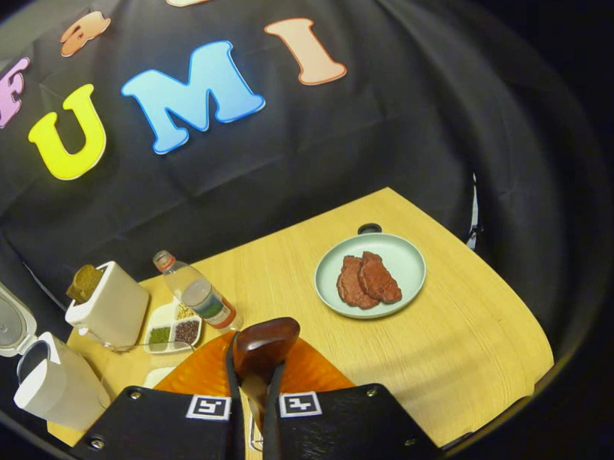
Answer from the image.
Q1. Looking at this photo, what's the depth of the spot at x=322, y=137, in mm? Format: JSON
A1. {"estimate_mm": 645}

Q2. What distance is the spot at x=353, y=140 from the camera at, in mm? Format: JSON
A2. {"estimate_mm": 670}

Q3. For this image, determine the depth of the spot at x=149, y=66. (in mm) Format: JSON
A3. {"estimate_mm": 425}

Q4. For this image, determine the depth of the spot at x=396, y=363. (in mm) Format: JSON
A4. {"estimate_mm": 283}

Q5. how far away is the spot at x=149, y=194 from the spot at x=319, y=202
(in mm) Format: JSON
A5. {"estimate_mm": 514}

